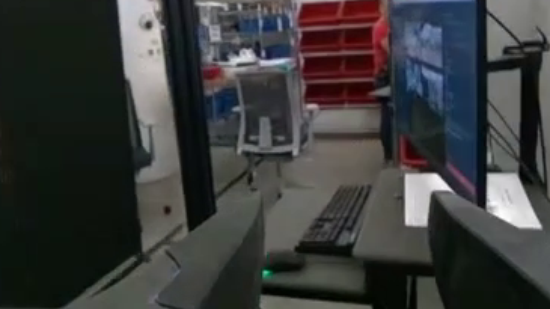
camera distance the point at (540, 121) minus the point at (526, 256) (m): 1.23
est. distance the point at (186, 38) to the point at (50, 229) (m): 2.40
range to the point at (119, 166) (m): 3.17
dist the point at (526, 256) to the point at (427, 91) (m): 1.14
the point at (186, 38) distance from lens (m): 0.63
